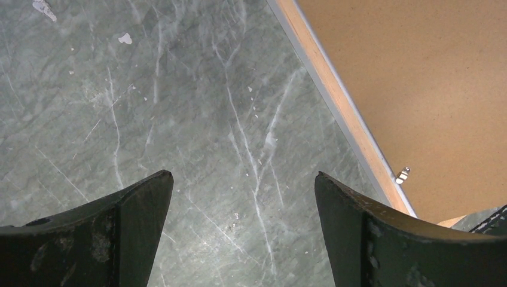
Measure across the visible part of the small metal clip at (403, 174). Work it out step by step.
Actual size ≈ 2.2 cm
Edges: (396, 182), (409, 169)
Size in pixels = √((409 - 396)² + (182 - 169)²) = 18 px
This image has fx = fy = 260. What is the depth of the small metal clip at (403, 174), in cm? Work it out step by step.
Distance from the camera = focal length × actual size / size in pixels = 260 × 2.2 / 18 = 31.8 cm
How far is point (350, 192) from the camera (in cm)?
10.7
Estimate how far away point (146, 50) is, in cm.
26.4
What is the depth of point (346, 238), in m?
0.10
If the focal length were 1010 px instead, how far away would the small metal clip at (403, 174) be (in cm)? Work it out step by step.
Distance from the camera = focal length × actual size / size in pixels = 1010 × 2.2 / 18 = 123.4 cm
